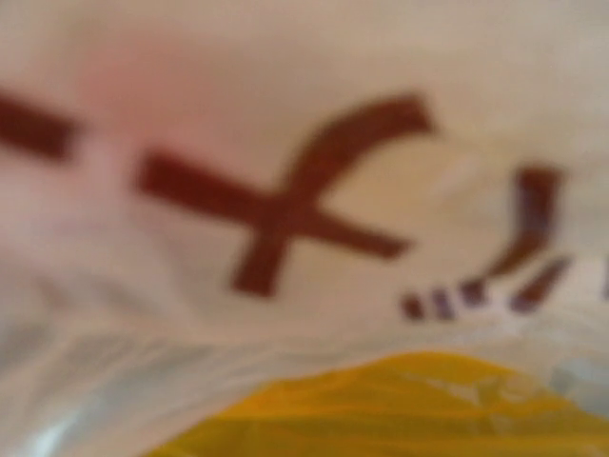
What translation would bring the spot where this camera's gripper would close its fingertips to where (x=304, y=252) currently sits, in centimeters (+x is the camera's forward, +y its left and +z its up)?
(1.4, -0.6, 0.8)

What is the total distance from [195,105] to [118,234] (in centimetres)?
5.9

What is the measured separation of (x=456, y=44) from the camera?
0.154 meters

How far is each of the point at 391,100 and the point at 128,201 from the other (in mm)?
114

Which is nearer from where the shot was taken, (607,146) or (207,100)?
(207,100)

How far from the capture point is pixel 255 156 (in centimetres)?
15.0

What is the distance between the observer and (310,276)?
16.6 centimetres

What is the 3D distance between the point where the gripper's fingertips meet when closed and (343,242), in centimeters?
3.1

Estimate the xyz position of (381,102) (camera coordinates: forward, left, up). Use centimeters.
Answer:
(15.2, -3.2, 5.3)

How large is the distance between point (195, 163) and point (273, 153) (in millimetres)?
31

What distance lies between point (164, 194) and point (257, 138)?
44mm

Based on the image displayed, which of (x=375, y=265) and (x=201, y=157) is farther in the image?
(x=375, y=265)

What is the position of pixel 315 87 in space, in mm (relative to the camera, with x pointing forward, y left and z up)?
(148, -5, 57)

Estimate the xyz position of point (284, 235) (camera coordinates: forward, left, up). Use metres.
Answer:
(0.159, 0.008, -0.002)

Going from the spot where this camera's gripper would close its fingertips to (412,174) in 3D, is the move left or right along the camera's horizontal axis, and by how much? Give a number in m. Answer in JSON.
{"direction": "right", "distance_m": 0.054}

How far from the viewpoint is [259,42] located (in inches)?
5.57

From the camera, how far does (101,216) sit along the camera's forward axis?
5.74 inches

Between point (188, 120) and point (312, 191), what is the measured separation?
57mm

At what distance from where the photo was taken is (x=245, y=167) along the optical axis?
15.1cm

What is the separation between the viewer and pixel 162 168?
0.482 feet

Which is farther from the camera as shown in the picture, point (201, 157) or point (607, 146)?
point (607, 146)

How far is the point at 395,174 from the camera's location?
0.163 m

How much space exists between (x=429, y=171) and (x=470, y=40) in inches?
2.22

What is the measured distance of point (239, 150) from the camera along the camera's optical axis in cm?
14.9
